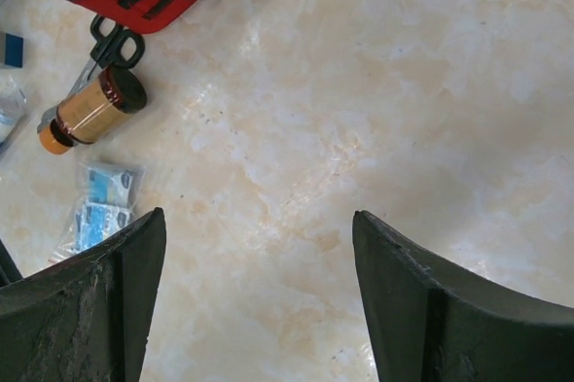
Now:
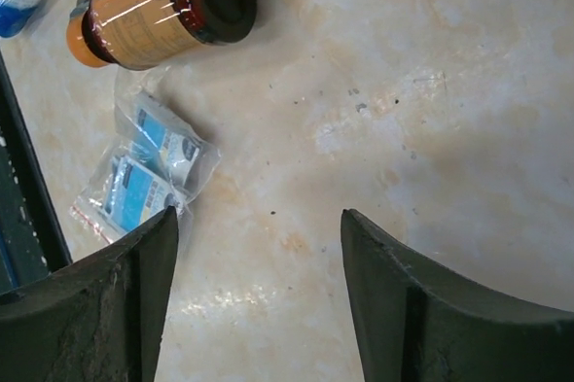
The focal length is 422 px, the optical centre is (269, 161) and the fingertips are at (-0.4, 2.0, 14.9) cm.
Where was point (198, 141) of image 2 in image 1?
[130, 173]
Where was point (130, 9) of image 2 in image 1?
[83, 107]
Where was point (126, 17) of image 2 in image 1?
[81, 111]
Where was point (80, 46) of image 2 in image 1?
[50, 141]
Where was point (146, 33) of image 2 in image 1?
[94, 116]
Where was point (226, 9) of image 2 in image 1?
[132, 95]
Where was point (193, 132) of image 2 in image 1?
[126, 169]
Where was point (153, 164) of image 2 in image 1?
[104, 200]
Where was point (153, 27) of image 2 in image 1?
[97, 111]
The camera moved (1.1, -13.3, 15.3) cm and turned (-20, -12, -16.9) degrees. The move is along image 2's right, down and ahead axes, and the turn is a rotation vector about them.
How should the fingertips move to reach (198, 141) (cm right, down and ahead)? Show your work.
Same point in image 1: (130, 173)
Lens distortion: small
Without the rotation = (130, 173) rotated by (20, 12, 16.9) degrees = (241, -4)
Parallax in y = -4 - 141 = -145 px
Pixels from centre = -4 - 161 = -165 px
Depth = (focal length * move down - pixels from centre * move ahead) / parallax = (422 * (-13.3) - (-165) * 15.3) / (-145) = (-5612.6 - (-2524.5)) / (-145) = -3088.1 / (-145) = 21.3 cm
Right of the camera = (x - centre x) * depth / focal length = (198 - 269) * 21.3 / 422 = -3.6 cm
Down from the camera = (y - centre y) * depth / focal length = (141 - 161) * 21.3 / 422 = -1.0 cm
Offset = (right, down, depth) - fingertips = (-3.6, -1.0, 21.3) - (-0.4, 2.0, 14.9) = (-3.2, -3.0, 6.4) cm
Would closing now pinch that exact spot? no
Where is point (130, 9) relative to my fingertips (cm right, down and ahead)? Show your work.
Same point in image 1: (83, 107)
Lens distortion: small
Without the rotation = (83, 107) rotated by (20, 12, 16.9) degrees = (211, -91)
Parallax in y = -91 - 9 = -100 px
Pixels from centre = -91 - 161 = -252 px
Depth = (focal length * move down - pixels from centre * move ahead) / parallax = (422 * (-13.3) - (-252) * 15.3) / (-100) = (-5612.6 - (-3855.6)) / (-100) = -1757 / (-100) = 17.6 cm
Right of the camera = (x - centre x) * depth / focal length = (130 - 269) * 17.6 / 422 = -5.8 cm
Down from the camera = (y - centre y) * depth / focal length = (9 - 161) * 17.6 / 422 = -6.3 cm
Offset = (right, down, depth) - fingertips = (-5.8, -6.3, 17.6) - (-0.4, 2.0, 14.9) = (-5.4, -8.3, 2.7) cm
Would closing now pinch that exact spot? no
